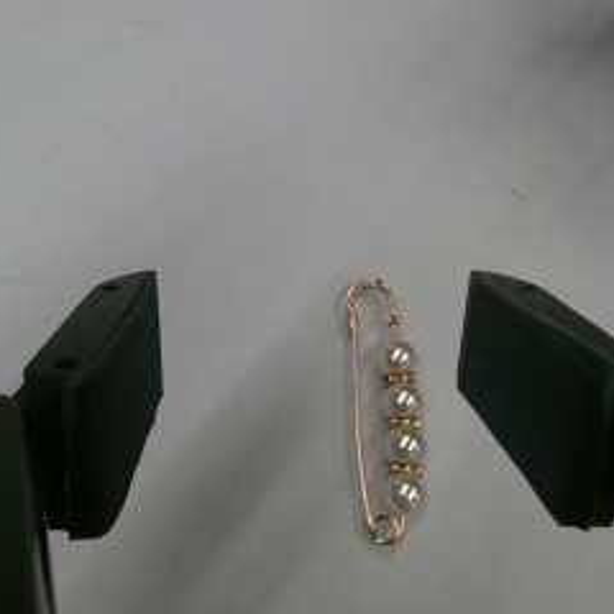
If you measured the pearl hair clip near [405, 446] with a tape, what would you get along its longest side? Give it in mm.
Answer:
About 76 mm.
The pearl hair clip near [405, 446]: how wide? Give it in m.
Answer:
About 0.019 m.
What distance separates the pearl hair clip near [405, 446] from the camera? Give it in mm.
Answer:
About 156 mm.
